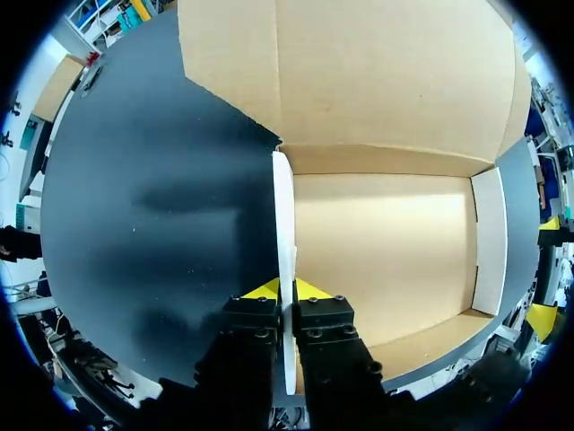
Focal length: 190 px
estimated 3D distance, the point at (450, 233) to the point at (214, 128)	21 cm.
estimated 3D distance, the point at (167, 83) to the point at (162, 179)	11 cm.
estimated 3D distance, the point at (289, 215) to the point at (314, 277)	6 cm.
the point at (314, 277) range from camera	12 cm.
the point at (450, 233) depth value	11 cm.
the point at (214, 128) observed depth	13 cm.
